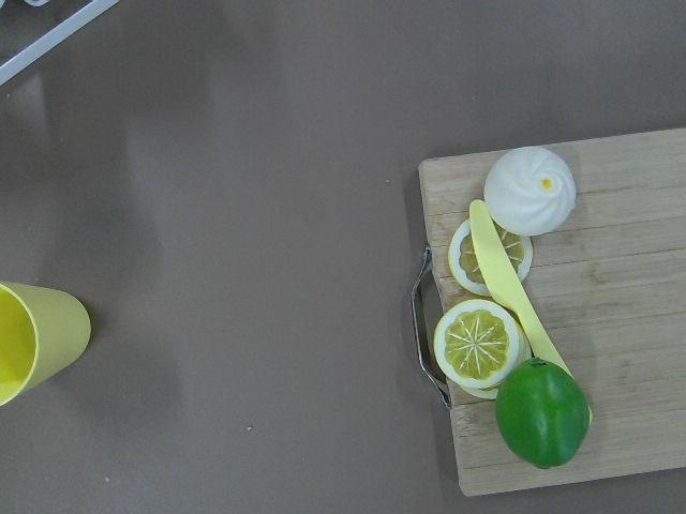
the yellow cup at x=26, y=338 camera range	37.0 centimeters
sensor-to-surface at x=267, y=90 distance	37.4 centimeters
measured distance the surface at x=115, y=140 to the yellow cup at x=26, y=338	16.2 centimeters
range to the surface at x=31, y=95	37.7 centimeters
the surface at x=304, y=326 depth value	36.7 centimeters
depth to the surface at x=214, y=285	36.9 centimeters
